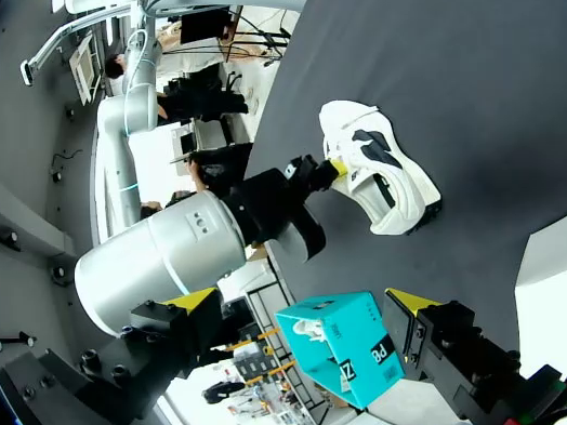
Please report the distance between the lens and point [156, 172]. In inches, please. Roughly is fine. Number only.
133
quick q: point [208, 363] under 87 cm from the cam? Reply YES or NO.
NO.
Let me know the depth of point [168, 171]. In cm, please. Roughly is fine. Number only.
344
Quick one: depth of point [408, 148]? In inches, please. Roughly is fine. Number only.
13
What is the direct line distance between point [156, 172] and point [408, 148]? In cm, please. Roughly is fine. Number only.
388
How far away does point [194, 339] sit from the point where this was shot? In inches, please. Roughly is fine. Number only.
3
